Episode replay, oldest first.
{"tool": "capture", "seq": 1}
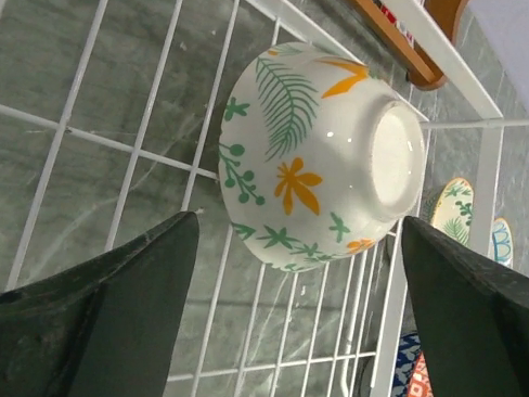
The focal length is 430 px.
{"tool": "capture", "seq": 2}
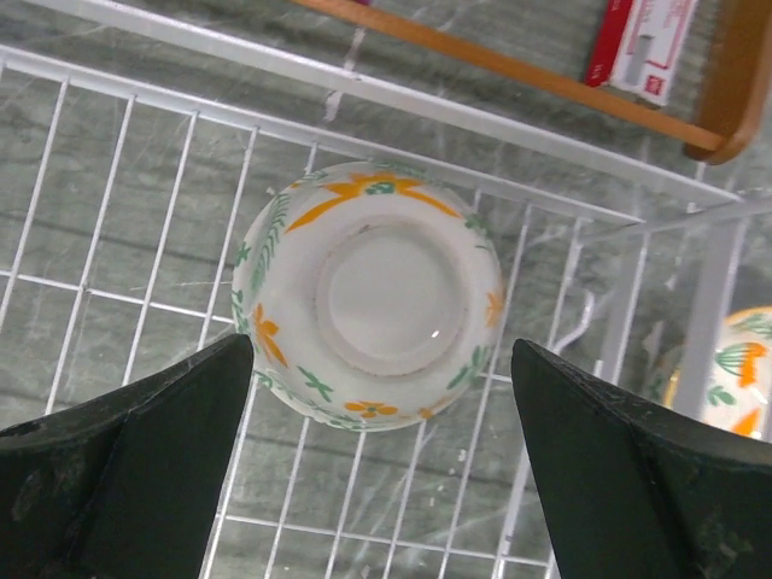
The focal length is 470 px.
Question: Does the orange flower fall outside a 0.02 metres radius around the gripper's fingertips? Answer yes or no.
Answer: yes

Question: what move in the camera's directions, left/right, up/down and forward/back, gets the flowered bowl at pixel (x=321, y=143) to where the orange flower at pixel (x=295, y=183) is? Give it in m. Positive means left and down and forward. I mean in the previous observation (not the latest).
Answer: [+0.011, +0.016, +0.001]

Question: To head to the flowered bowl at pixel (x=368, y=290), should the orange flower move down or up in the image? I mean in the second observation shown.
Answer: up

